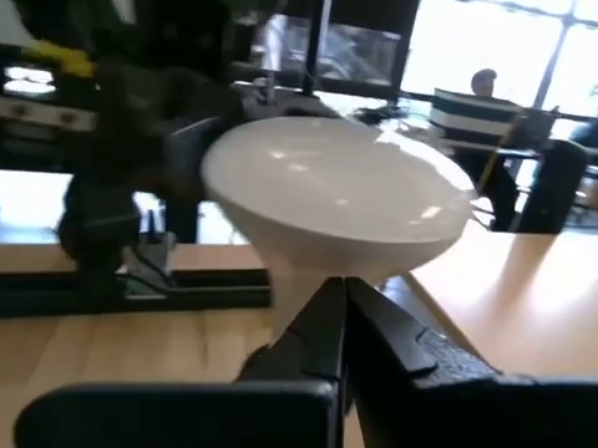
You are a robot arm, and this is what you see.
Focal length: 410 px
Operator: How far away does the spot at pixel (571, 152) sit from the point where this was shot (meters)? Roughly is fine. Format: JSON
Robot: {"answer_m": 1.04}
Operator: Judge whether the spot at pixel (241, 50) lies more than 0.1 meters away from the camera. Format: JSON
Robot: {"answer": true}
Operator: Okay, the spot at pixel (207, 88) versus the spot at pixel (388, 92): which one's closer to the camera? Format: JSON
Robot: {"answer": "spot at pixel (207, 88)"}
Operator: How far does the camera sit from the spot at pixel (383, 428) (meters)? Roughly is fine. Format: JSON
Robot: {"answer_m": 0.07}
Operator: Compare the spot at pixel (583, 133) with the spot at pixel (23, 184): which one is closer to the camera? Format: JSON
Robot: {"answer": "spot at pixel (23, 184)"}
